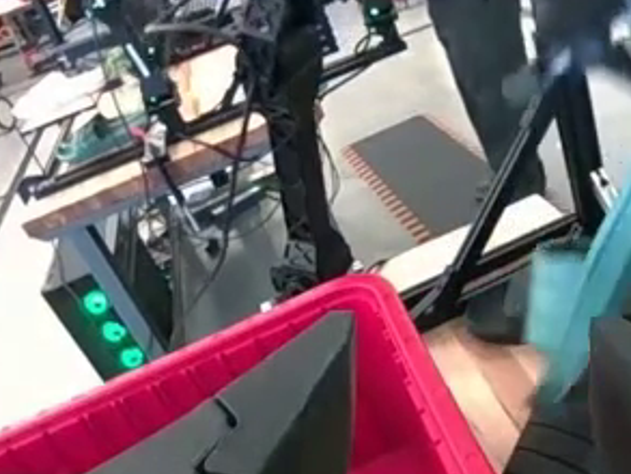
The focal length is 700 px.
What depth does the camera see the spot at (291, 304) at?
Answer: Approximately 65.0 cm.
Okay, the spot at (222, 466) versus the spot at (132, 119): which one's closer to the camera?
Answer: The spot at (222, 466).
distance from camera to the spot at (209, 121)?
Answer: Approximately 184.5 cm.
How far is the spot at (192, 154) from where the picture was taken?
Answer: Approximately 179.9 cm.
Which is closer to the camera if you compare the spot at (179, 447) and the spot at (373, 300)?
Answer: The spot at (179, 447).
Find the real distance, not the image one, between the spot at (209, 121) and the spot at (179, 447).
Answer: Approximately 182.2 cm.
